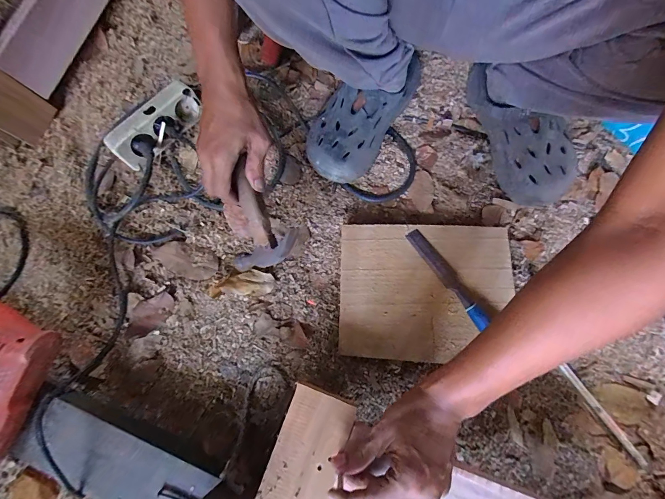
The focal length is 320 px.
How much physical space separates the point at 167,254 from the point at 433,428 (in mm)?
435

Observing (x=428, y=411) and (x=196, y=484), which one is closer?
(x=428, y=411)

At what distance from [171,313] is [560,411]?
585mm

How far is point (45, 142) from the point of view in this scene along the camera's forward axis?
0.538 metres

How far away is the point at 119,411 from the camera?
45.2 cm

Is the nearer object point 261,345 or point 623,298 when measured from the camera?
point 623,298

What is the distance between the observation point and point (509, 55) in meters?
0.421

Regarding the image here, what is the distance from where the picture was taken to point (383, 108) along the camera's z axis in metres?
0.526

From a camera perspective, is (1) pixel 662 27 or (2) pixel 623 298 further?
(1) pixel 662 27

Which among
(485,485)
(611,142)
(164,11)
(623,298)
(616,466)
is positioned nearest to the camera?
(623,298)

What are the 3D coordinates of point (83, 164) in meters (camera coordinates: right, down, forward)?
(-0.409, -0.139, 0.533)

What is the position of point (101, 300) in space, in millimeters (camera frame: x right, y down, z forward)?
(-348, 77, 490)

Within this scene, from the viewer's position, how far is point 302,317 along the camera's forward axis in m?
0.490

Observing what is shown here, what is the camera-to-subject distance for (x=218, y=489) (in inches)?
13.41

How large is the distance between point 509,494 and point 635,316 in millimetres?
242

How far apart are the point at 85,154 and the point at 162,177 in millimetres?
138

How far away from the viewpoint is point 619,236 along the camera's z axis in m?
0.236

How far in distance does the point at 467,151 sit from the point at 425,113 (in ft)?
0.335

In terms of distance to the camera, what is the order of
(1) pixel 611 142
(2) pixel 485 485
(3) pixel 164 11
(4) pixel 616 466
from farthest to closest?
(3) pixel 164 11
(1) pixel 611 142
(4) pixel 616 466
(2) pixel 485 485

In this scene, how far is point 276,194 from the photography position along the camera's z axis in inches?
21.37

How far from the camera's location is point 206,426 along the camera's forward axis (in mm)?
455

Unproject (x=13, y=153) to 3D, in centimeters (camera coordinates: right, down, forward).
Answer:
(-52.9, -16.0, 53.9)

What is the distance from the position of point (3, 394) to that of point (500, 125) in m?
0.753
